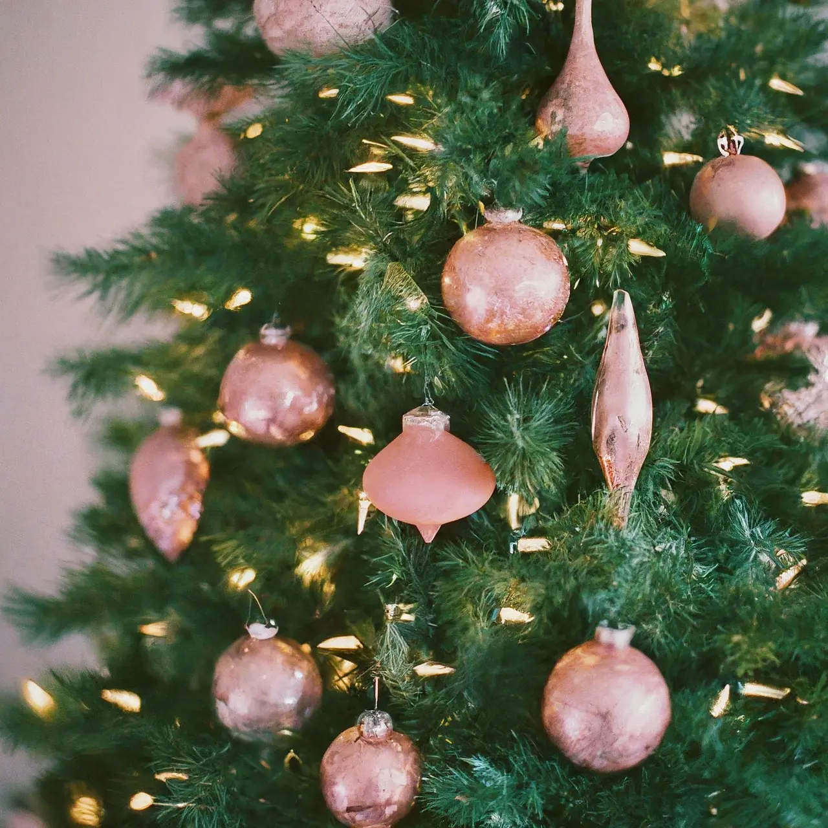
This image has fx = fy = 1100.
The image puts the pointed icicle ornament at (621, 407) at a depth of 59.9 centimeters.
In camera coordinates, the spot at pixel (793, 513) has a depth of 70.5 centimeters.
The spot at pixel (715, 261) is at a depth of 67.2 centimeters.
The spot at pixel (177, 233) lies at roughly 66.4 centimeters from the camera.
The z-distance from the camera to the spot at pixel (725, 394) is 70.8 centimeters.
The 3D distance between the pointed icicle ornament at (621, 407) and the spot at pixel (715, 261) comes to 13.5 centimeters.
